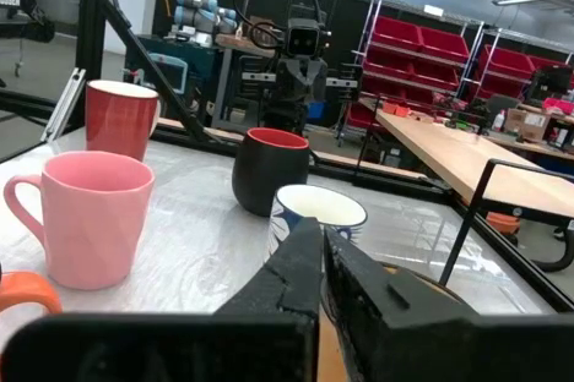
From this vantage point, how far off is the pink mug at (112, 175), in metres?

0.376 m

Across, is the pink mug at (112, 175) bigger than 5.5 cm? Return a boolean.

True

